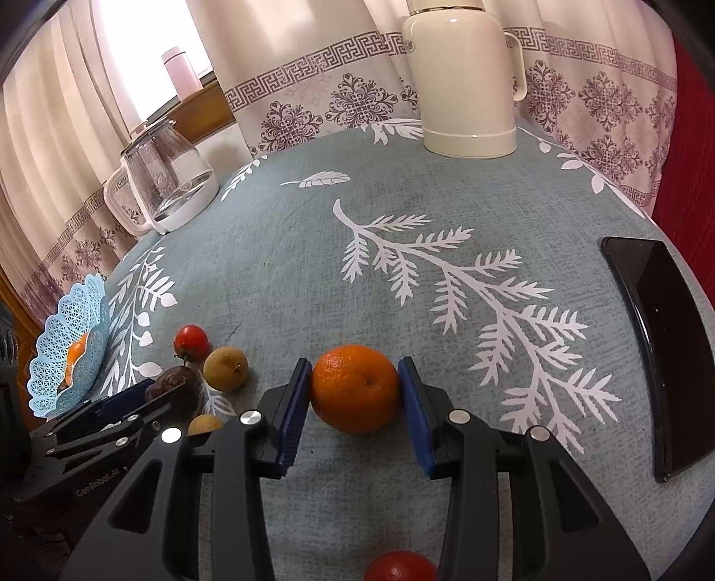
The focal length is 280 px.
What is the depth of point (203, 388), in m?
0.158
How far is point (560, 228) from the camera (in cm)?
16.0
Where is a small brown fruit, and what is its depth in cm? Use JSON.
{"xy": [227, 366], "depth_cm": 14.1}
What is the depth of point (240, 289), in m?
0.214
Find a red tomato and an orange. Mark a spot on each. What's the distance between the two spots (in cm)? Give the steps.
Red tomato: at (192, 346), depth ≈ 16.7 cm
Orange: at (356, 382), depth ≈ 10.1 cm
Gap across the image ≈ 11.4 cm
Depth gap = 16.7 − 10.1 = 6.6 cm
Straight-line distance = √(gap across the image² + depth gap²) = √(11.4² + 6.6²) = 13.2 cm
